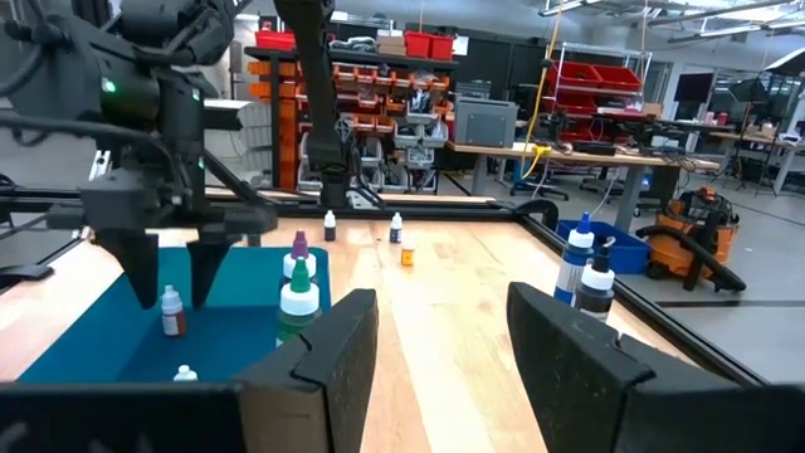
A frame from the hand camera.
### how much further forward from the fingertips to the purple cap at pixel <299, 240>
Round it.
0.22 meters.

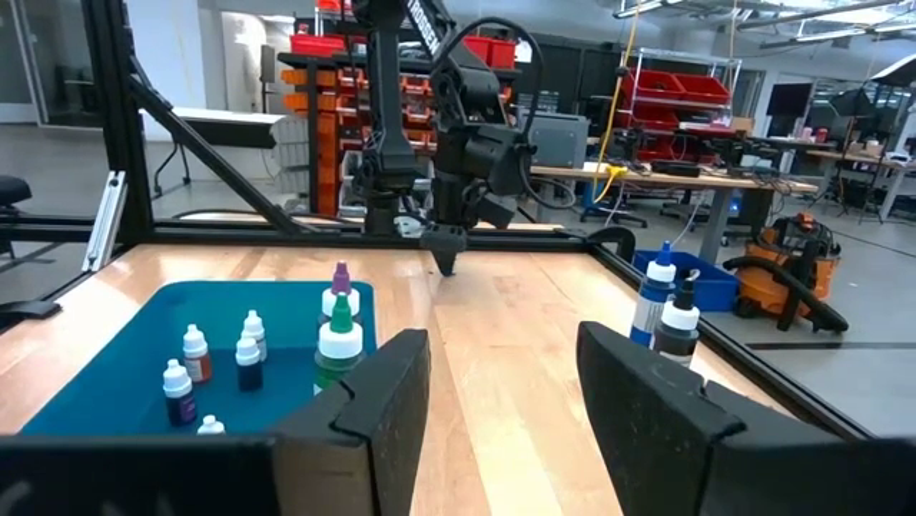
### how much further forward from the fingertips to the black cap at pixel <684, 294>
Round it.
0.25 meters.

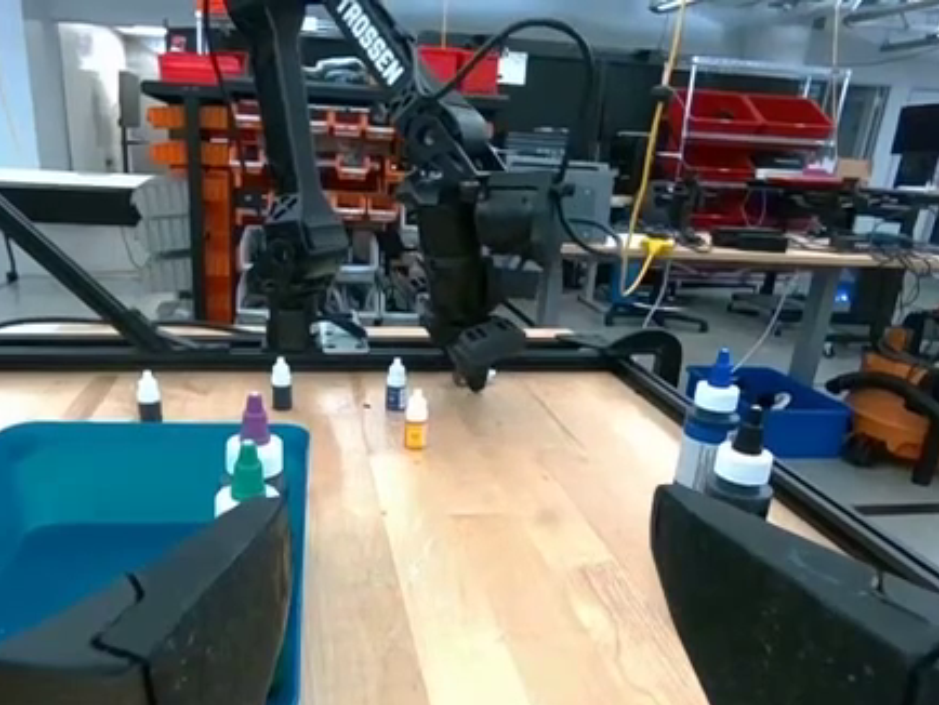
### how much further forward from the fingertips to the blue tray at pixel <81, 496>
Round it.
0.29 meters.

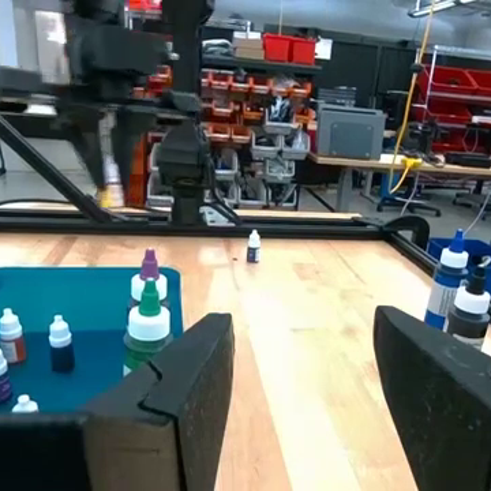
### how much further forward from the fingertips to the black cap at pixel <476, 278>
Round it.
0.25 meters.

